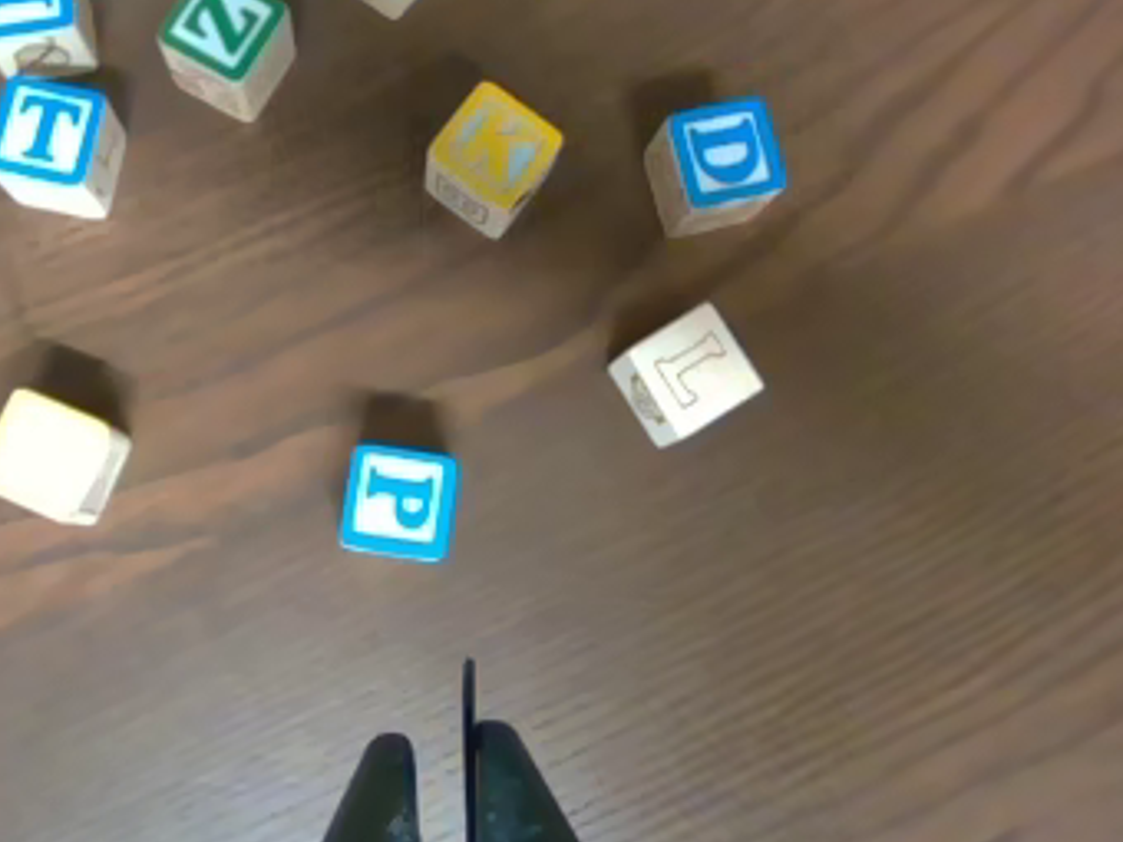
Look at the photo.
Operator: Estimate how far from the lens the blue block near column 404, row 483 is. Measure in millimetres. A rough figure will do. Format: JSON
Robot: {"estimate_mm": 307}
Operator: How wide do my fingers need to spread to hold the blue block near column 404, row 483? Measure in millimetres. A rough figure will do. Format: JSON
Robot: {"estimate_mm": 30}
Operator: What distance separates the cube near column 51, row 467 from the camera? Measure in millimetres. A rough figure will do. Format: JSON
Robot: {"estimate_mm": 305}
